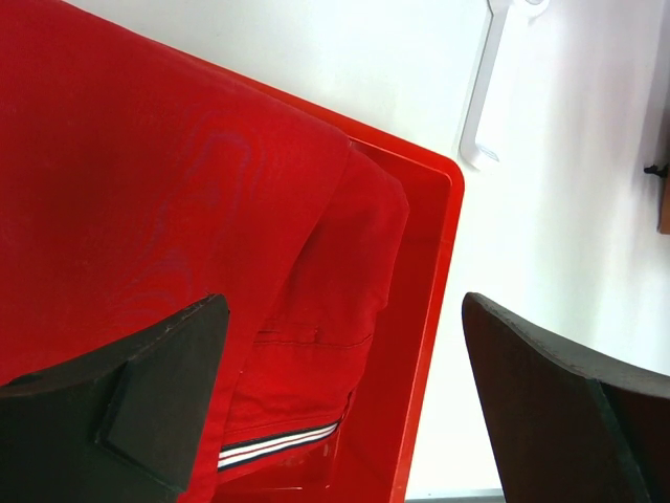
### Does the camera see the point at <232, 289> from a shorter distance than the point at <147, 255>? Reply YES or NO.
NO

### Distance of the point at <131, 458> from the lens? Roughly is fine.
The depth is 8 cm.

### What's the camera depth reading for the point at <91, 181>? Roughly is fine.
Approximately 17 cm.

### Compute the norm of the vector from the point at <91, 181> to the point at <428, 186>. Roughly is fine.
Around 21 cm, point to point.

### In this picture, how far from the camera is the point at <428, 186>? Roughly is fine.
30 cm from the camera.

